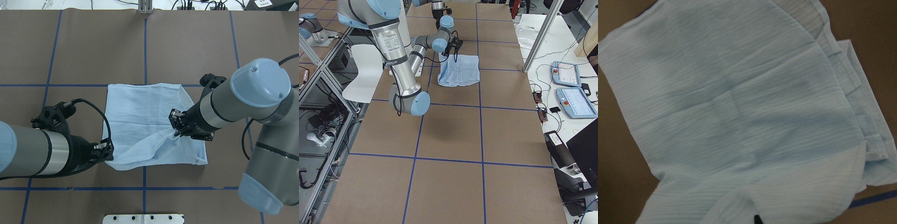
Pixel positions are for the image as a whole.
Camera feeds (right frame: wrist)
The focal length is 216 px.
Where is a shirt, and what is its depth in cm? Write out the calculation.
Position in the image: (738, 121)
Edges: (622, 112), (881, 112)
Size in pixels = 881 - 622 = 259 px
Real size ≈ 41.0 cm
Depth = focal length * real size / size in pixels = 216 * 41.0 / 259 = 34.2 cm
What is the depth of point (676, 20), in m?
0.328
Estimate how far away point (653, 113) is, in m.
0.366
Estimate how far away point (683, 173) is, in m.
0.360
